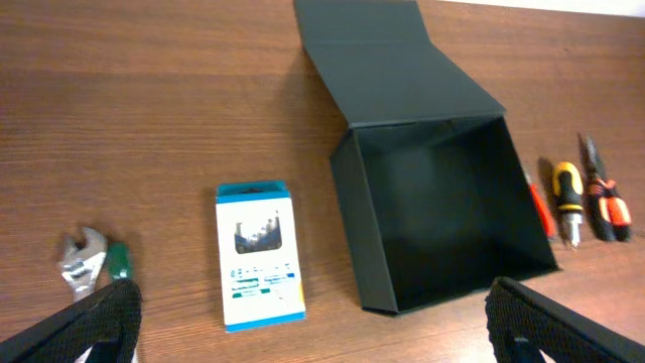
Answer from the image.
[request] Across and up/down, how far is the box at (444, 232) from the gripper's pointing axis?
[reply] right 15.1 cm, down 16.3 cm
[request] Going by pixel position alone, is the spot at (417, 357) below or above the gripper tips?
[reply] below
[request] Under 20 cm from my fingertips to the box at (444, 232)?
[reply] no
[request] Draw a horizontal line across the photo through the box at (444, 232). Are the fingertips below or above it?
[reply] below
